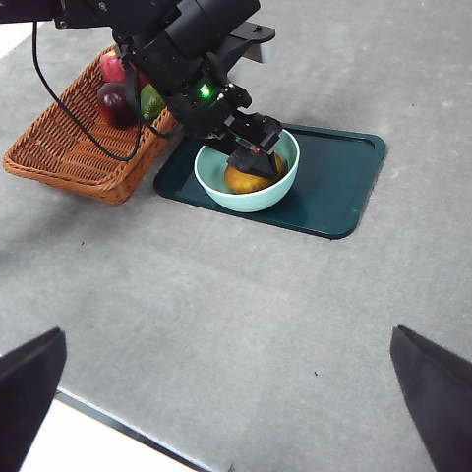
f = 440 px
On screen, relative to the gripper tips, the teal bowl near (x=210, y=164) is higher.
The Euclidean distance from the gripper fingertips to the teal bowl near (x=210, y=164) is 16.7 inches.
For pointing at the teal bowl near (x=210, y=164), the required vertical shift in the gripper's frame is down.
